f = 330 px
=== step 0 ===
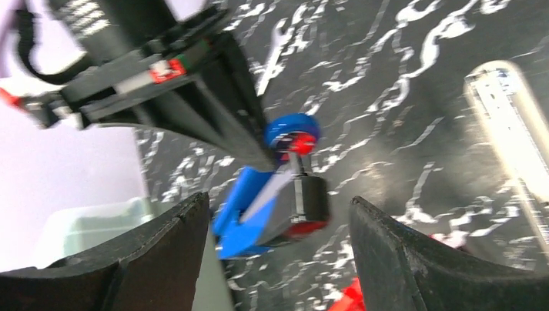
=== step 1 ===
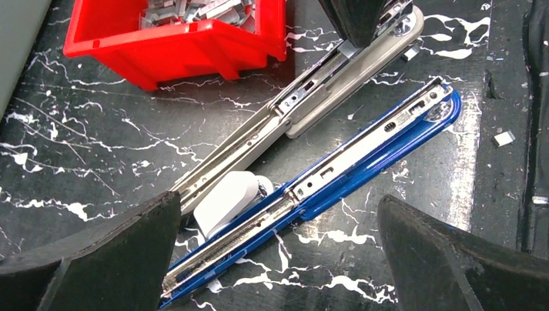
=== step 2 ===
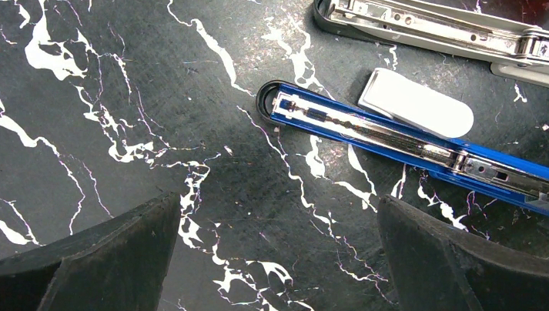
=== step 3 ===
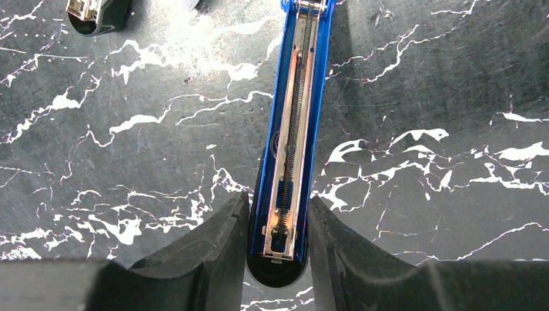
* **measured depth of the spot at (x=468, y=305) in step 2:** 0.076 m
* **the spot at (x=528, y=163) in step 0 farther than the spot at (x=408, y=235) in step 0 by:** 0.136 m
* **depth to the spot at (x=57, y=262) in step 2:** 0.072 m
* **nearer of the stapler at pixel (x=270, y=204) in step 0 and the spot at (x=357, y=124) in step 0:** the stapler at pixel (x=270, y=204) in step 0
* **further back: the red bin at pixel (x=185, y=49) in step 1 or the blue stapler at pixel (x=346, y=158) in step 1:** the red bin
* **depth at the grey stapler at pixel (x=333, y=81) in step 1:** 0.270 m
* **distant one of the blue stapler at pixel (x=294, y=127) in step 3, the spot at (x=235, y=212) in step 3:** the blue stapler at pixel (x=294, y=127) in step 3
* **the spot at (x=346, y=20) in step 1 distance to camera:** 0.214 m
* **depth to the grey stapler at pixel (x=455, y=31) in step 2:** 0.213 m
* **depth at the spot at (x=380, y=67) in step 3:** 0.205 m
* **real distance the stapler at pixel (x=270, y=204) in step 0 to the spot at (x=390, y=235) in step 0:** 0.119 m
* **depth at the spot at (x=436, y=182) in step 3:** 0.220 m
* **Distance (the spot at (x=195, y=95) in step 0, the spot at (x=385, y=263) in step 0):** 0.143 m
